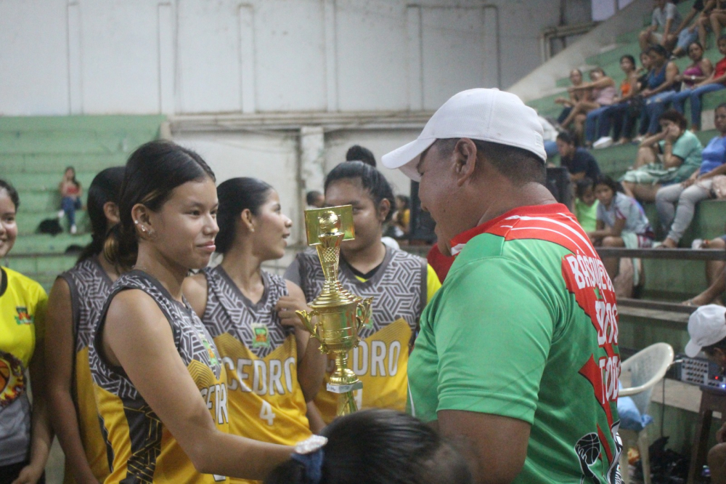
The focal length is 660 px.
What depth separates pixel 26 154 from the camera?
39.3ft

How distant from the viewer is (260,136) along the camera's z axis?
41.7 feet

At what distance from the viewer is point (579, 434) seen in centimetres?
110

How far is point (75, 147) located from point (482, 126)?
12390 millimetres

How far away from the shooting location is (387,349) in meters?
2.27

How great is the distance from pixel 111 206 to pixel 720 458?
2871 mm

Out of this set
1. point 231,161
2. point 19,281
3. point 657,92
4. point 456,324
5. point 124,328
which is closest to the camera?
point 456,324

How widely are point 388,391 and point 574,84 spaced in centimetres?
934

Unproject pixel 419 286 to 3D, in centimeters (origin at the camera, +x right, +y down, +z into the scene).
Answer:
(20, 16, 238)

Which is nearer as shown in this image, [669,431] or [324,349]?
[324,349]

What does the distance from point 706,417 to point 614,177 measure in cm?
547

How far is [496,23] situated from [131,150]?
24.8ft

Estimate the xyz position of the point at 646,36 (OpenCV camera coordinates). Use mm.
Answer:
(4175, -3020, 9656)

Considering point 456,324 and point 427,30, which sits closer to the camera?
point 456,324

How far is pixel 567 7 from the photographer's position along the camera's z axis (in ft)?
43.3

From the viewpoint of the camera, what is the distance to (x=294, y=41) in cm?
1272

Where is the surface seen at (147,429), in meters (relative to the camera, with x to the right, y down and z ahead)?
(-0.48, 0.42, 1.46)

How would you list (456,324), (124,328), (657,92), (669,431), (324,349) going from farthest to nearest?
(657,92), (669,431), (324,349), (124,328), (456,324)

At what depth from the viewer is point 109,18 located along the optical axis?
40.1 ft

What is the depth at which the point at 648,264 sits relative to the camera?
619 centimetres

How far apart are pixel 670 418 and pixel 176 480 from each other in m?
3.74

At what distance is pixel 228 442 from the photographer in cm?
139
